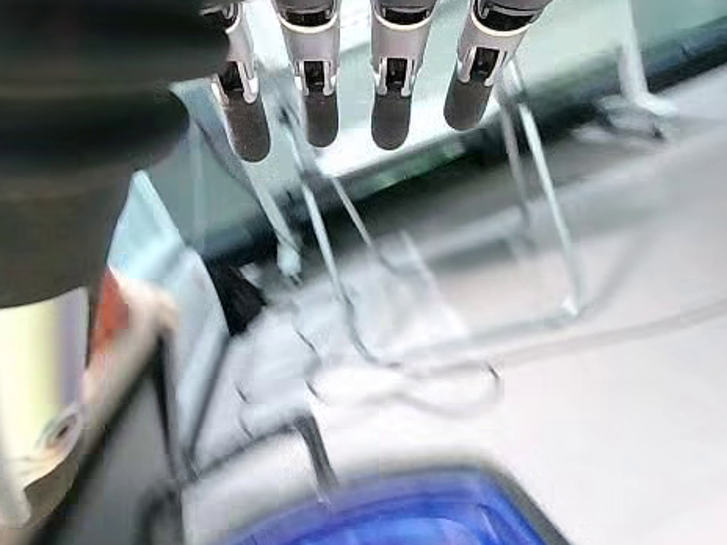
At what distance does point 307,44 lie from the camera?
13.9cm

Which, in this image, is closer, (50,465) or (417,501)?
(50,465)

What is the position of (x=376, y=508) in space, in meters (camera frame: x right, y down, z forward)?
(0.009, 0.165, 0.348)

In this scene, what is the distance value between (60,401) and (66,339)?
11 millimetres

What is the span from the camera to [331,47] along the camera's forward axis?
145 millimetres

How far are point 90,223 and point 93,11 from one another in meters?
0.026

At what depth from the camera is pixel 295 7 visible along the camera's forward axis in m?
0.121

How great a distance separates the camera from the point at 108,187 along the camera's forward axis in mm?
62

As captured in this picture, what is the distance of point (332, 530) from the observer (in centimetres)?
35.6

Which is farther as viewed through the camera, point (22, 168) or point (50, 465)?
point (50, 465)

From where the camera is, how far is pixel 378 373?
4.291ft

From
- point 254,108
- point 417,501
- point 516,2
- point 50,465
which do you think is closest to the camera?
point 50,465

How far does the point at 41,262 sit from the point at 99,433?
44.7 cm

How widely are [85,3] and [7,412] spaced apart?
0.055 m

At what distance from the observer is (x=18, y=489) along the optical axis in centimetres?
7.6

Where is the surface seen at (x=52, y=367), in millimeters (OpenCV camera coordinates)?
(-45, 14, 71)

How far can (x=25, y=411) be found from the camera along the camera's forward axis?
0.071m

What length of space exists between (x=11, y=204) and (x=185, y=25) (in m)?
0.028

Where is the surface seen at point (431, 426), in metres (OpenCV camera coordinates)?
(0.142, 0.323, 1.042)

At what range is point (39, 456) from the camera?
0.076 meters

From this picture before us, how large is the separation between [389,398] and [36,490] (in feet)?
3.770

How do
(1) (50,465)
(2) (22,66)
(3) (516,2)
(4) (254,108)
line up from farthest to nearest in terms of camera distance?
1. (4) (254,108)
2. (3) (516,2)
3. (1) (50,465)
4. (2) (22,66)
